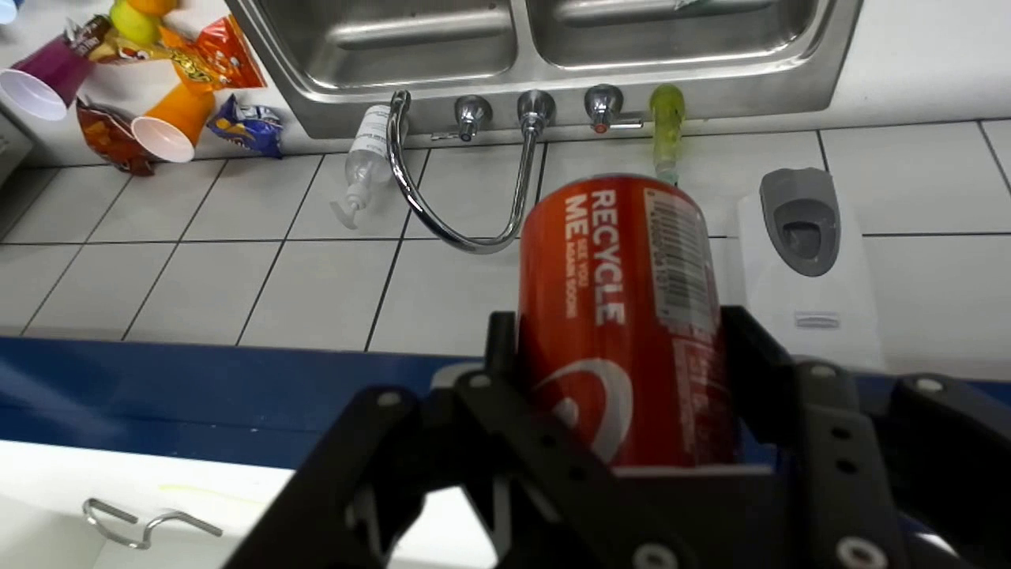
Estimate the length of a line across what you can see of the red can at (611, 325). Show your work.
Actual size: about 5.2 cm
Edges: (519, 338), (719, 311)
Apparent size = sqrt((719 - 519)^2 + (338 - 311)^2) = 202 px
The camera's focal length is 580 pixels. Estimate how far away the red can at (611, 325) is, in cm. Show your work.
Distance = focal length * actual size / apparent size = 580 * 5.2 / 202 = 14.9 cm
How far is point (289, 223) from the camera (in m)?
0.95
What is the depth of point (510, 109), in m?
0.90
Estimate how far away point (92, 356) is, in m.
0.39
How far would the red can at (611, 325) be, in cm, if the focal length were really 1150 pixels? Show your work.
Distance = focal length * actual size / apparent size = 1150 * 5.2 / 202 = 29.6 cm
